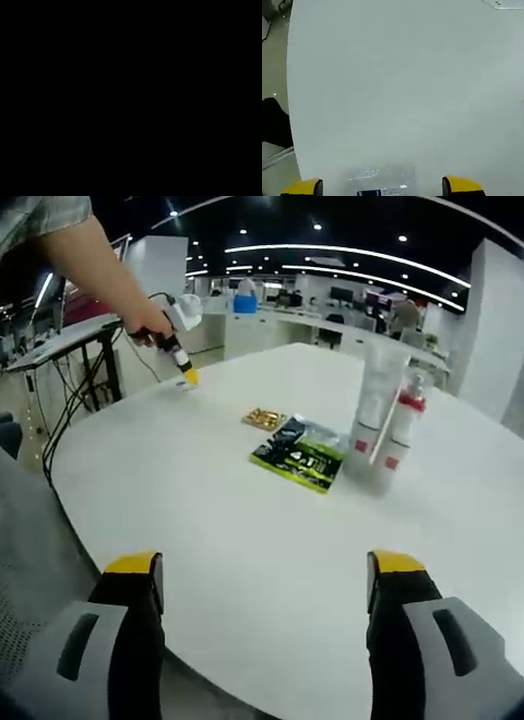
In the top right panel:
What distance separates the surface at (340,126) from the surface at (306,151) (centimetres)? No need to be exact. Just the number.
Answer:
5
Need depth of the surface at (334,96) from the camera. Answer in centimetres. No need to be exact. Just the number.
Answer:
17
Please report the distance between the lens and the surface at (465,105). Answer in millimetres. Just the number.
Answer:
162
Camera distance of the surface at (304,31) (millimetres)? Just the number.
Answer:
247
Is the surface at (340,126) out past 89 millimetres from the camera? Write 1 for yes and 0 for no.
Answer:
1
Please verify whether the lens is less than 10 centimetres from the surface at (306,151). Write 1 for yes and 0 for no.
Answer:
0
